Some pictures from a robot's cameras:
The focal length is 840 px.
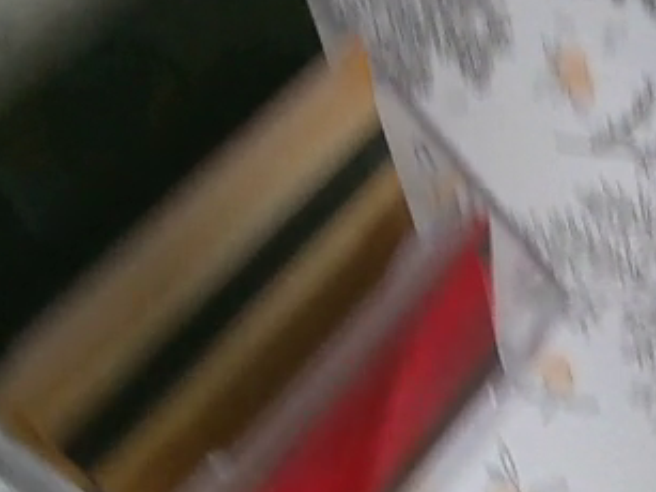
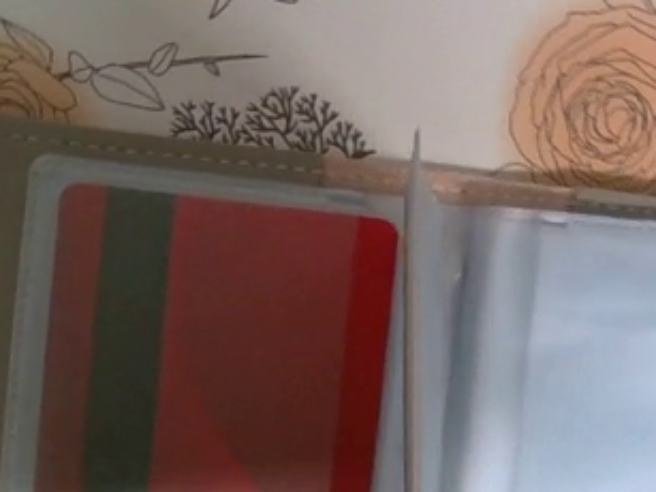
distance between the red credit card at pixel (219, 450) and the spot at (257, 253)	3.3 cm
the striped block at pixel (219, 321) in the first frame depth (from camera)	15.3 cm
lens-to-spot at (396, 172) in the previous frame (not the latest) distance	17.7 cm
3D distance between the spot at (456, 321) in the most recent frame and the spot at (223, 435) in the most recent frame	4.2 cm
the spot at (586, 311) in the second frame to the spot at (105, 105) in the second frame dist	8.6 cm
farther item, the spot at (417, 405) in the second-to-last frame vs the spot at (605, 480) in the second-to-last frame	The spot at (605, 480) in the second-to-last frame
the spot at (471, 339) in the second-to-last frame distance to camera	17.8 cm
